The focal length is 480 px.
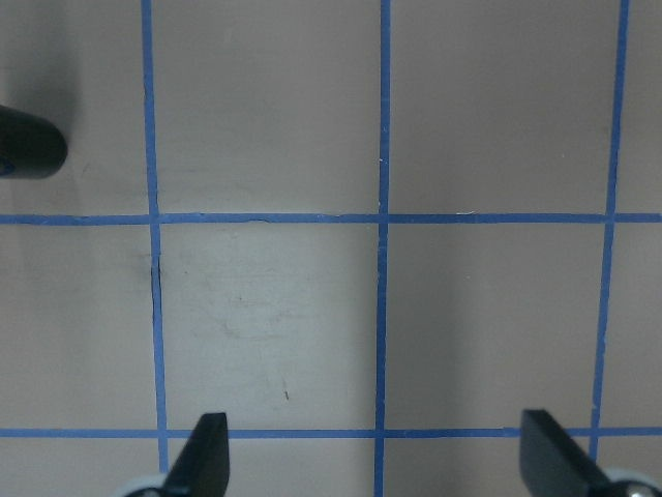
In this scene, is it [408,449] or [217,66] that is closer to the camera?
[217,66]

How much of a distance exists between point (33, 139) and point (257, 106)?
0.21m

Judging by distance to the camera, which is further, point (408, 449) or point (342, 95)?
point (408, 449)

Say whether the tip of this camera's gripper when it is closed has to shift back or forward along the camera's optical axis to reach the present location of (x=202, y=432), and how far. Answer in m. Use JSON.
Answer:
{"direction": "back", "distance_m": 0.029}

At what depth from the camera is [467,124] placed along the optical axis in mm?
493

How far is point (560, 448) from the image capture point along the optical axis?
0.397 feet

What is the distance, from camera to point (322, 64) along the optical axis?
48.5cm

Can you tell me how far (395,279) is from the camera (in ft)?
1.68

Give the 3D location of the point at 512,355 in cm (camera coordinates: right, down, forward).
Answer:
(19.3, 11.8, 52.1)

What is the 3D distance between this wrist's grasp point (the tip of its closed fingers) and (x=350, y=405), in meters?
0.38

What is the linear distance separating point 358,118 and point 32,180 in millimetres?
345

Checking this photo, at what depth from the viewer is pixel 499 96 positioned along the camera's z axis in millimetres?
490

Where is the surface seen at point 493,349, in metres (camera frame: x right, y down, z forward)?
(0.172, 0.111, 0.520)

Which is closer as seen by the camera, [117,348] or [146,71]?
[146,71]

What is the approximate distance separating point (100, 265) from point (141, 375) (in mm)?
126

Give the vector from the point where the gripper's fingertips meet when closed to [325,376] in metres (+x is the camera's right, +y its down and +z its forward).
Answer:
(-0.023, 0.082, 0.362)

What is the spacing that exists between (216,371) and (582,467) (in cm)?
45.7

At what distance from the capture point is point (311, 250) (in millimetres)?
506

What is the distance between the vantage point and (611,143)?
49.6 cm

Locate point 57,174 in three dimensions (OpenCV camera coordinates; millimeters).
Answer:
(-289, -76, 496)

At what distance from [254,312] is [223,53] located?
10.57 inches

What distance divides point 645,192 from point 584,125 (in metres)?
0.10

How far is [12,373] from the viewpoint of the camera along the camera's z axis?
51.9 centimetres

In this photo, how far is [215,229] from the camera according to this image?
50.3 cm

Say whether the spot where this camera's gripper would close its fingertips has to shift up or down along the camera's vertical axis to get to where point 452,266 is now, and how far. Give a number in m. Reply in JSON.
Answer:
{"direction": "up", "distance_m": 0.038}
